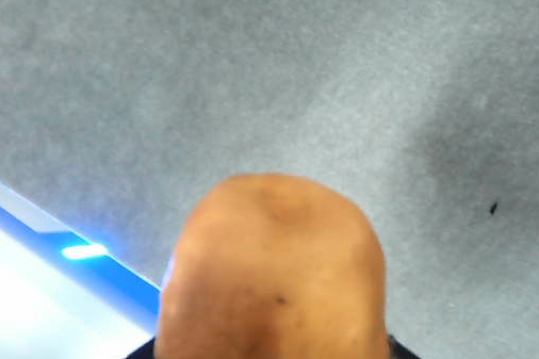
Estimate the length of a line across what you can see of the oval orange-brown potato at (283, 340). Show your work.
Real span ≈ 4.9 cm
Endpoints: (157, 340), (387, 340)
Span in the image = 387 - 157 = 230 px
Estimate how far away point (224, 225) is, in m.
0.10
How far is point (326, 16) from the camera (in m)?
0.23
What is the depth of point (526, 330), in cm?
23.3
